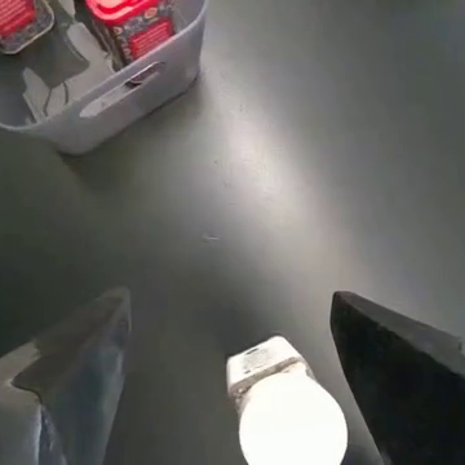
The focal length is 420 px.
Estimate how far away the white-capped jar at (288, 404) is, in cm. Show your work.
Physical size ≈ 4.0 cm
Edge pixels: (238, 416), (330, 395)
Size in the image = sqrt((330 - 238)^2 + (416 - 395)^2) = 94 px
Depth = focal length * physical size / size in the image = 420 * 4.0 / 94 = 17.9 cm
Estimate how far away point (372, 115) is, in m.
0.300
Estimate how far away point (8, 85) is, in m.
0.320
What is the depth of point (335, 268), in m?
0.292
